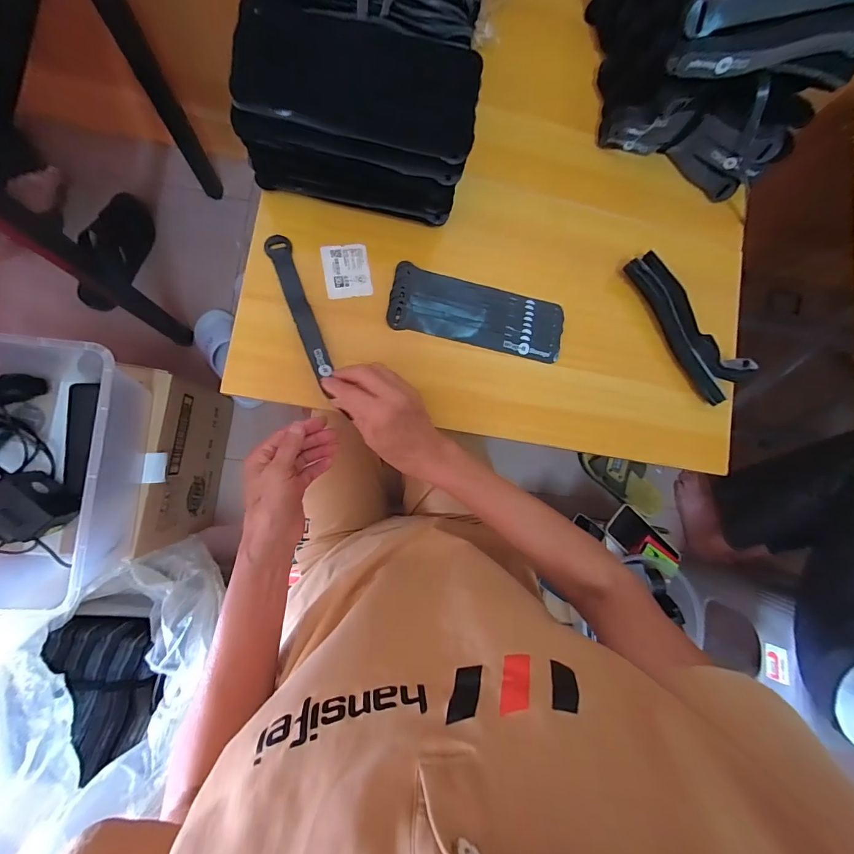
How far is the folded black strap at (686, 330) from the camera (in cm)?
45.5
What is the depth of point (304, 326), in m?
0.398
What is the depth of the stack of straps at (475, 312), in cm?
43.8
